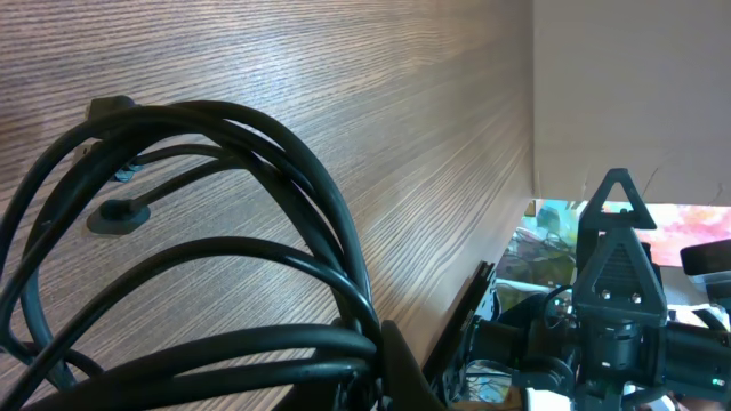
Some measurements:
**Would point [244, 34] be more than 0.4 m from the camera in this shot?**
No.

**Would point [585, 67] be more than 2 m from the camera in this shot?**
No.

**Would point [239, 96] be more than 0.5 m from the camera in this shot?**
No.

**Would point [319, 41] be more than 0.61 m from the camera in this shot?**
No.

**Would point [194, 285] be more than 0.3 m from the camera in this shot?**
No.

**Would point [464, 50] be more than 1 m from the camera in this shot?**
No.

